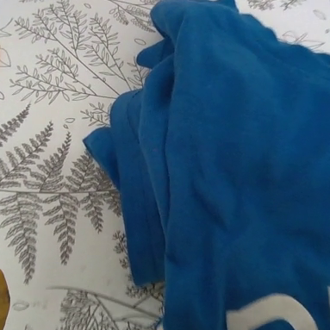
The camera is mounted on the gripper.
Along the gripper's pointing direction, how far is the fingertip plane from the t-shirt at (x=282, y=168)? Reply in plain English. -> Measured along the approach axis, the fingertips are short of the t-shirt at (x=282, y=168) by 3.8 cm.
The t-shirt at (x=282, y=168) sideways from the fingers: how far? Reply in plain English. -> For the fingers to line up with the t-shirt at (x=282, y=168), the hand should shift 3.9 cm right.
